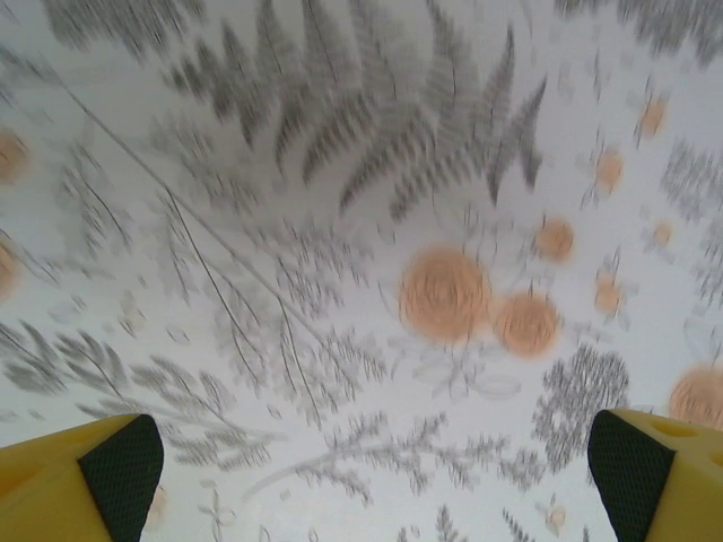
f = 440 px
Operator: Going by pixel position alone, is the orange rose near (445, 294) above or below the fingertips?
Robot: above
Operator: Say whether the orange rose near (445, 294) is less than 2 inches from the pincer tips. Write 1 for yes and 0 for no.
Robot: 0
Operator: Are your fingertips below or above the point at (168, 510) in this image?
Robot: above
